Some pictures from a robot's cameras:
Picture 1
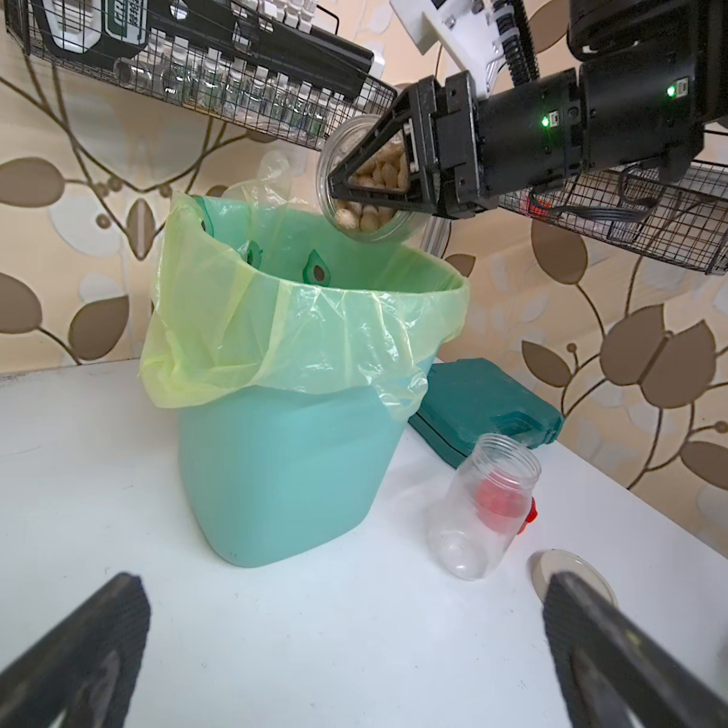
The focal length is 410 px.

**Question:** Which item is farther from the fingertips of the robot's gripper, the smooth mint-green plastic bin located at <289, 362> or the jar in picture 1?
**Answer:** The jar

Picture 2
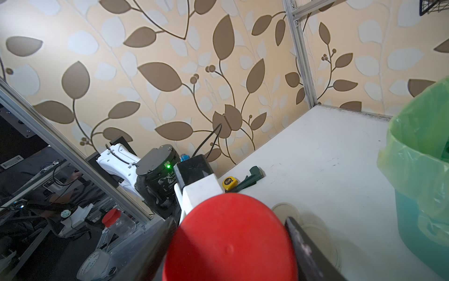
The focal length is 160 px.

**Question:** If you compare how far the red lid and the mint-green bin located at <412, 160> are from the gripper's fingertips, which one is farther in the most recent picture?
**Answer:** The mint-green bin

